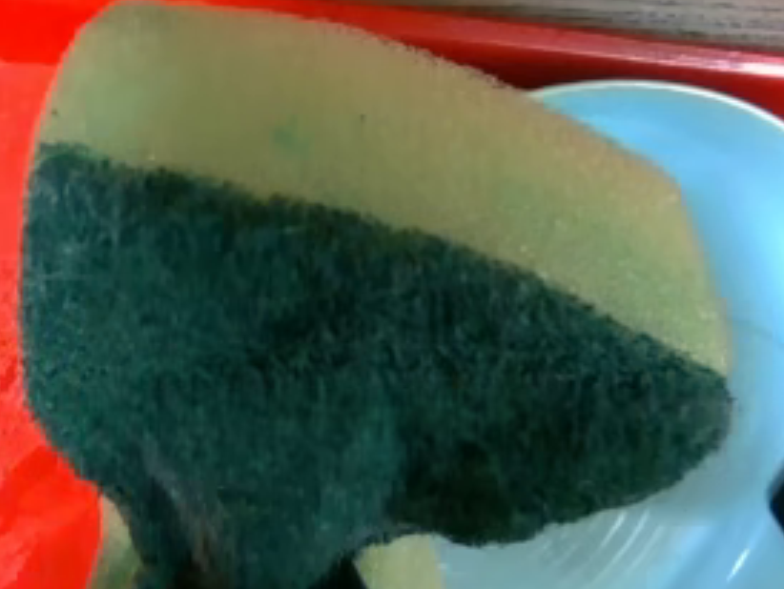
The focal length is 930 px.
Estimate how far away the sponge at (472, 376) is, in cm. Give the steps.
Actual size ≈ 6.5 cm
Opposite edges: (28, 385), (726, 371)
Size in the image = √((726 − 28)² + (385 − 371)²) = 698 px
Depth = focal length × actual size ÷ size in the image = 930 × 6.5 ÷ 698 = 8.7 cm
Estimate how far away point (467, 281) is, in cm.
8.0
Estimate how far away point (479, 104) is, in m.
0.091
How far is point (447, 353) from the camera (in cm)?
8.1
